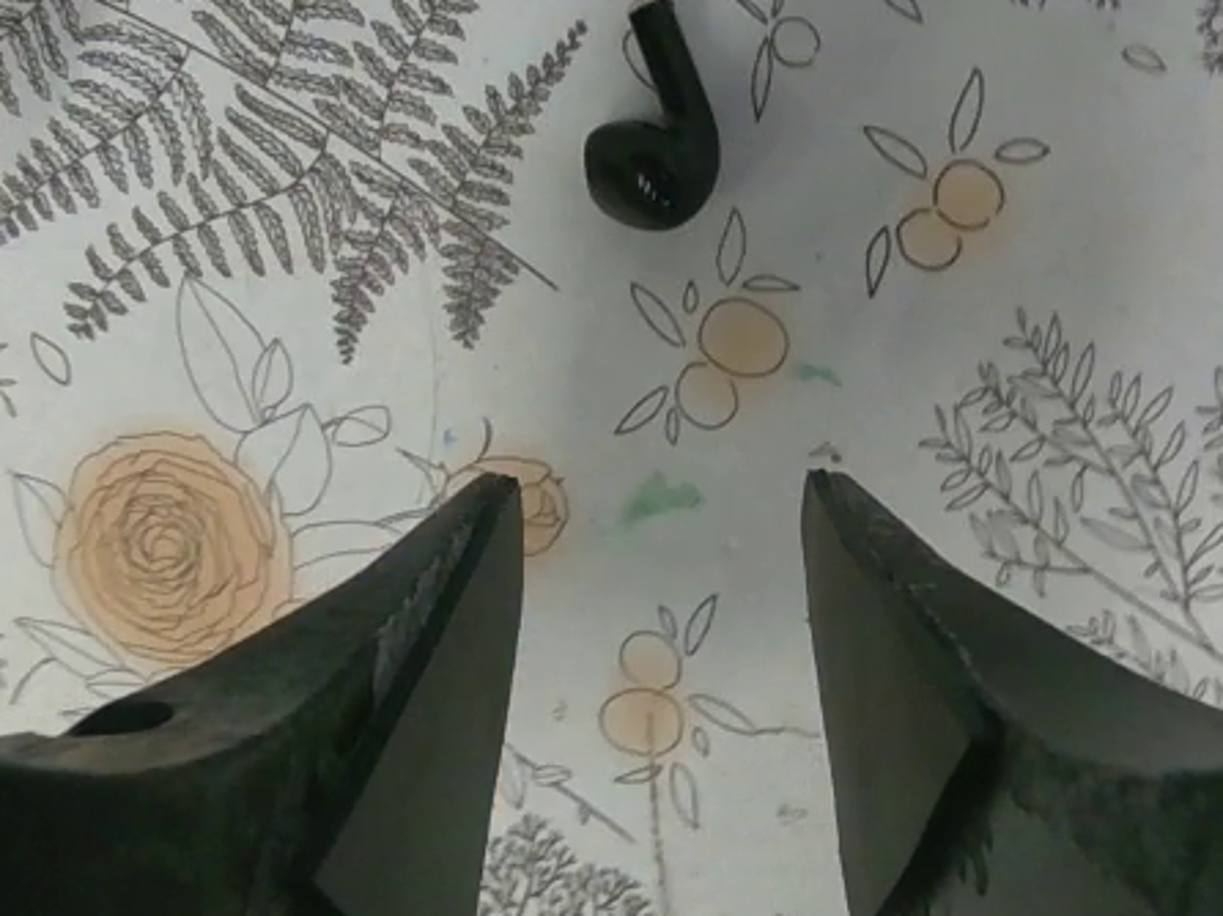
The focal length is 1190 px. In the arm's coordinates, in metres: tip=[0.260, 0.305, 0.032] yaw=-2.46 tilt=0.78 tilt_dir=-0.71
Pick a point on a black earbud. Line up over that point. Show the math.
Black earbud: at (651, 157)
Where the gripper would land: (692, 463)
Offset right in the image: about -0.004 m
Offset up in the image: about 0.043 m
Image right, in the arm's axes = (cos(yaw), sin(yaw)) = (cos(-2.46), sin(-2.46)) = (-0.777, -0.630)
Image up, in the arm's axes = (-sin(yaw), cos(yaw)) = (0.630, -0.777)
Move = offset right * image right + offset up * image up = -0.004 * (-0.777, -0.630) + 0.043 * (0.630, -0.777) = (0.030, -0.031) m
Target = tip + move = (0.260, 0.305) + (0.030, -0.031) = (0.290, 0.274) m
Length of the move = sqrt(0.030^2 + (-0.031)^2) = 0.043 m
Lined up already (within 0.02 m)? 0.043 >= 0.02, so no
